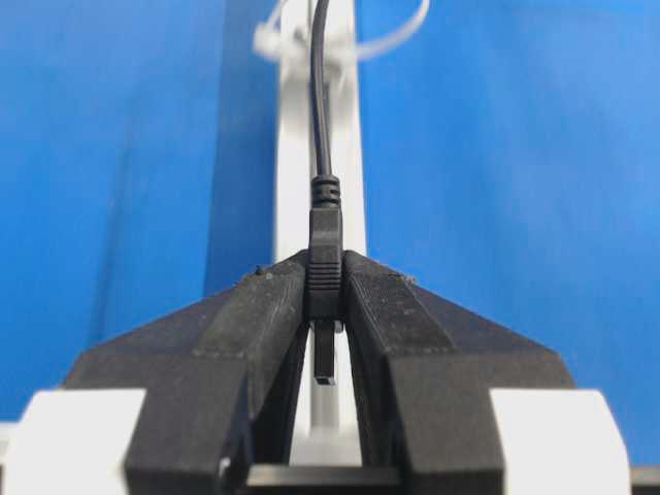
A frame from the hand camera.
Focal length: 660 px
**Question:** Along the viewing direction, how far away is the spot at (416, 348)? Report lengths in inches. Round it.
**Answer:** I'd estimate 3in.

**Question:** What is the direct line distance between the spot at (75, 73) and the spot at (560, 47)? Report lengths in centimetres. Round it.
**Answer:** That's roughly 22cm.

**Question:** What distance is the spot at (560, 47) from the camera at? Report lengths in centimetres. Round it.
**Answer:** Somewhere near 31cm.

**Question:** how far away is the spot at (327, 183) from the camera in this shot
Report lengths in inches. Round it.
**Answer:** About 6in from the camera.

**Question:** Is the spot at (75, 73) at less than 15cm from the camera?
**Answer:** No

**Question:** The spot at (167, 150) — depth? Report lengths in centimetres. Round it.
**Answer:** 25cm, roughly.

